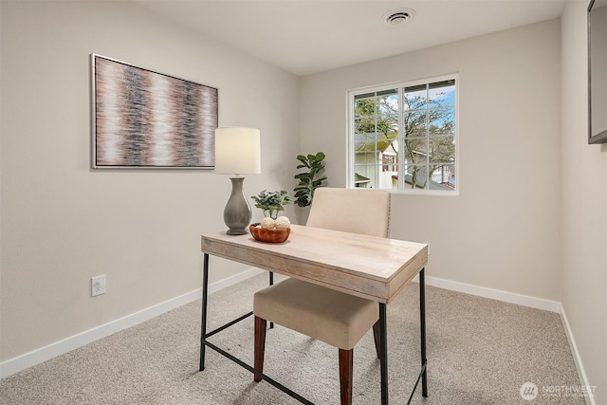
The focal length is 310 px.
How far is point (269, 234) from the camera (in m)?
1.575
